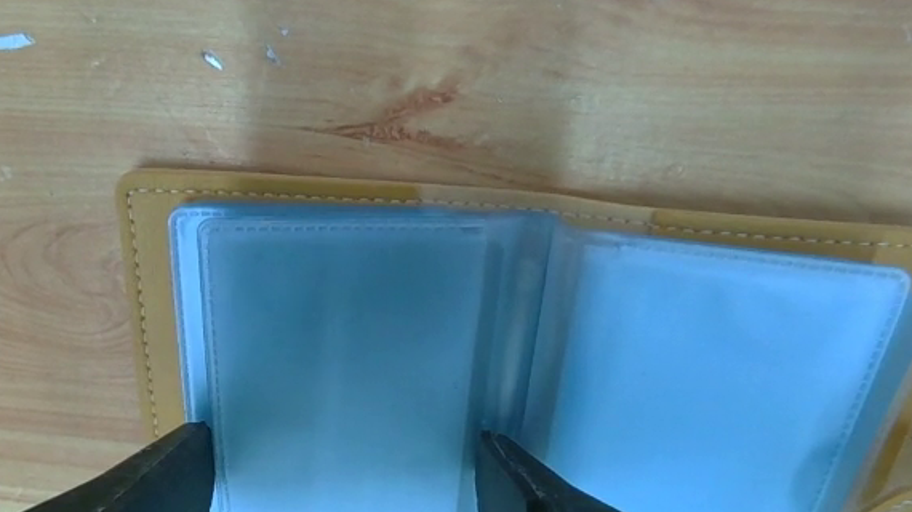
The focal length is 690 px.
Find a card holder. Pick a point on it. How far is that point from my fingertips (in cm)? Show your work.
Where the fingertips would meet: pixel (341, 442), depth ≈ 14.9 cm
Card holder: pixel (693, 370), depth ≈ 13.1 cm
Ahead = object depth − fingertip depth = 13.1 − 14.9 = -1.8 cm
Right of the fingertips ≈ 6.8 cm
Down from the fingertips ≈ -1.6 cm
Distance = √(ahead² + right² + down²) = √((-1.8)² + 6.8² + (-1.6)²) = 7.2 cm
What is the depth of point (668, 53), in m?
0.119
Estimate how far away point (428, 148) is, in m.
0.129
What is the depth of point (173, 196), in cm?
13.6
